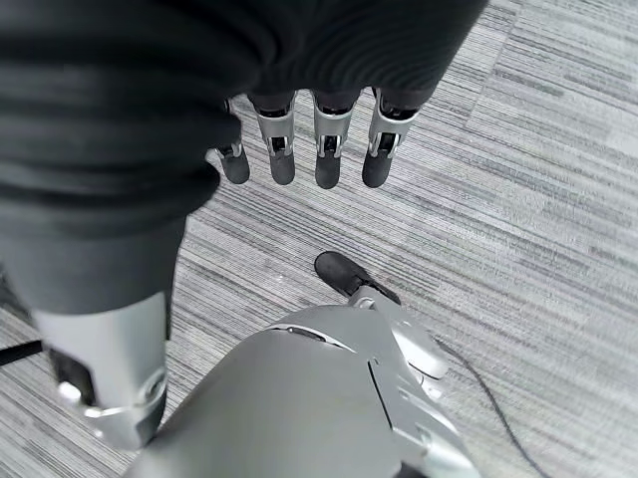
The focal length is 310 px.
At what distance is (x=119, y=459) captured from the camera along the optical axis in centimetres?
65.8

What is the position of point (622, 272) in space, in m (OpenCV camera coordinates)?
(0.513, 0.028, 0.497)

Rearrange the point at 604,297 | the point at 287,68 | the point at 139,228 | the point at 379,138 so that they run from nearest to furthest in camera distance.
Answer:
the point at 139,228
the point at 287,68
the point at 379,138
the point at 604,297

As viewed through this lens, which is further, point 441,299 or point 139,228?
point 441,299

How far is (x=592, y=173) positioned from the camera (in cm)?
50.4

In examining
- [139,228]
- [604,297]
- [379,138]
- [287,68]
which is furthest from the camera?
[604,297]

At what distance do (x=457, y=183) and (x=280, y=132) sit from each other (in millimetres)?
479

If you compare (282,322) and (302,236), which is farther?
(302,236)

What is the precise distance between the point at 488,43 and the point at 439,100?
4.70 inches

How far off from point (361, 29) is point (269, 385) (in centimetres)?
10.7

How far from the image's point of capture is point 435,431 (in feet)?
0.408

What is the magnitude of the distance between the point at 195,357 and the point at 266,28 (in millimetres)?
658

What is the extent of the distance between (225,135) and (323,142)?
0.393ft

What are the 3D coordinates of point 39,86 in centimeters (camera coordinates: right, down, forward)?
(-3.5, -2.2, 4.1)

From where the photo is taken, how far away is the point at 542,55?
51.0 centimetres

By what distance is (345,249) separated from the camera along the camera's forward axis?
58.2 cm

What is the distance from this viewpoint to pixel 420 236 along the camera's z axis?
0.557 m

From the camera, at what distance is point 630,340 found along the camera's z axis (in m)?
0.494

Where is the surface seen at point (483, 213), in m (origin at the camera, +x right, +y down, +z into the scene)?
(0.310, -0.071, 0.537)

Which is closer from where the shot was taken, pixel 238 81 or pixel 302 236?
pixel 238 81

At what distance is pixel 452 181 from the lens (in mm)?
546

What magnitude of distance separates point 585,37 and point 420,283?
48.1 centimetres

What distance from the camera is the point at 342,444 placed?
0.096 m
